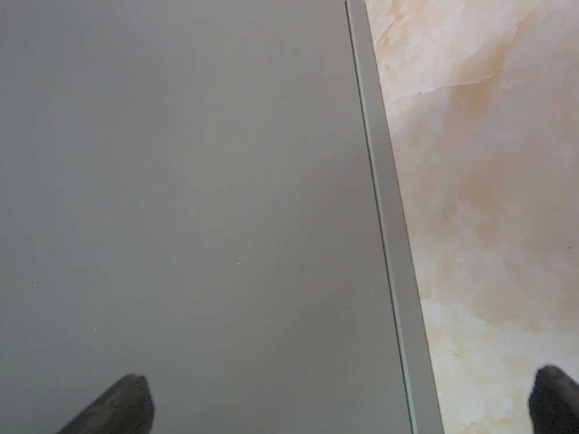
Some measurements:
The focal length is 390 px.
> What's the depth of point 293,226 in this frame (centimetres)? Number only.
18
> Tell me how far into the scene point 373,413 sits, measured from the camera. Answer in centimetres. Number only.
18
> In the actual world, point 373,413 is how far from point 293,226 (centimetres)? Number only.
8
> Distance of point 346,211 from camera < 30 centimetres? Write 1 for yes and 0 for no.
1
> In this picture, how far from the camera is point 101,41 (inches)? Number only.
6
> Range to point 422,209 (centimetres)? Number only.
22
